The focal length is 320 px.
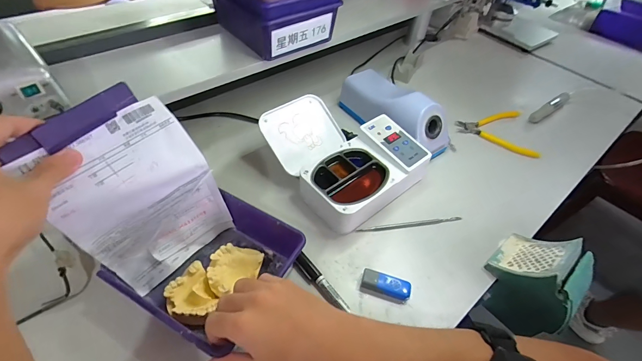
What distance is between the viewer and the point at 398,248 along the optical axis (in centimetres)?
45.1

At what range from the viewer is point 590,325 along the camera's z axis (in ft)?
4.254

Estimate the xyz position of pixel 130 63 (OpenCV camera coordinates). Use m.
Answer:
(-0.295, -0.182, 0.502)

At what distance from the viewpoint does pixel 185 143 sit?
1.178 feet

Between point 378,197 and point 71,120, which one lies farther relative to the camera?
point 378,197

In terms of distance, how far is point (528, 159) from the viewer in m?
0.616

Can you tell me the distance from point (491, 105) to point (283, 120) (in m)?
0.899

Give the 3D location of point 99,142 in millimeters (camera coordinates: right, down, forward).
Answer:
(-217, -37, 315)

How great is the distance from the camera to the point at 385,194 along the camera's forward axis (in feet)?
1.538

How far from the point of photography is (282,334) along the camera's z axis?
26.4 cm

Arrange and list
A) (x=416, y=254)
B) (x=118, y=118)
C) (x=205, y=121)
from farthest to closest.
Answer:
(x=205, y=121) > (x=416, y=254) > (x=118, y=118)

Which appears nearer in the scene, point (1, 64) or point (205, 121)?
point (1, 64)

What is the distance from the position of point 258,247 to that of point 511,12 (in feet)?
3.649

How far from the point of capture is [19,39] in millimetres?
370

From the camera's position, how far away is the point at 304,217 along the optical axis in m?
0.484

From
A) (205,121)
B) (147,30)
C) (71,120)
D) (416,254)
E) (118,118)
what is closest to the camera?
(71,120)

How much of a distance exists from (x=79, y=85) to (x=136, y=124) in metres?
0.191

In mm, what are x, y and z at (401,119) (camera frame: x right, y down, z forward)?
(138, -104, 552)

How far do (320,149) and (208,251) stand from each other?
0.233 m

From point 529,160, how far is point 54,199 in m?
0.719

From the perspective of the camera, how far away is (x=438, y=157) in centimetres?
59.2

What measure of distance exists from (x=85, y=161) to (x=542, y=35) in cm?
130.4

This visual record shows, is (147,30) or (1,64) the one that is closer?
(1,64)
